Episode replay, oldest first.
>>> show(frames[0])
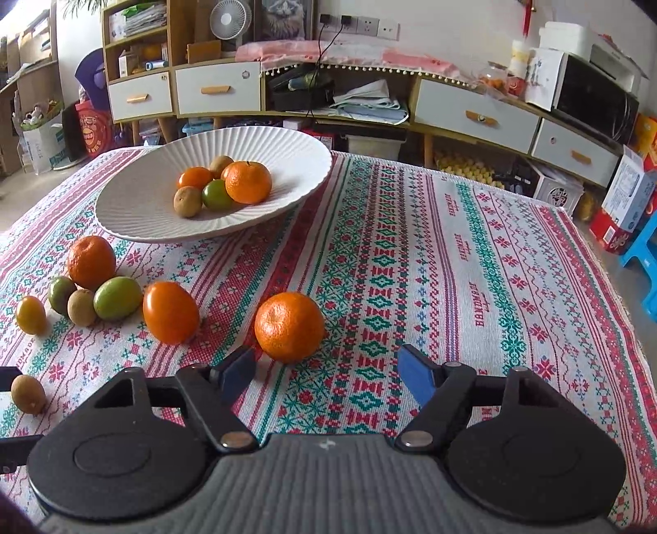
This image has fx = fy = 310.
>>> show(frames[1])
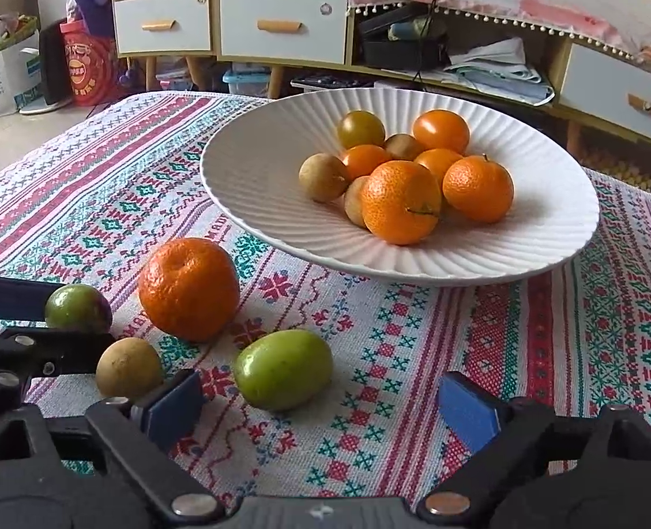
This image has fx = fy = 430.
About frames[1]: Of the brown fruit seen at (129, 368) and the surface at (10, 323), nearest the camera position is the brown fruit seen at (129, 368).
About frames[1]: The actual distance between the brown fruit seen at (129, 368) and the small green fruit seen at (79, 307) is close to 4 centimeters.
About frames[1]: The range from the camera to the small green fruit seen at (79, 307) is 15 centimeters.
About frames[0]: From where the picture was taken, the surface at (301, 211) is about 26 centimeters away.
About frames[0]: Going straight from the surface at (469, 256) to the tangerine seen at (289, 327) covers 17 centimeters.
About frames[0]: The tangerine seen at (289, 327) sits 15 centimeters from the camera.
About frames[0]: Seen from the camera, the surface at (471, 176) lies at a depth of 106 centimeters.
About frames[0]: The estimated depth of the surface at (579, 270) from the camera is 23 centimeters.
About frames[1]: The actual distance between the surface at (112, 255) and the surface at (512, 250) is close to 20 centimeters.
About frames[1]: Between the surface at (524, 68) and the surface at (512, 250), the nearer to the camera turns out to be the surface at (512, 250).
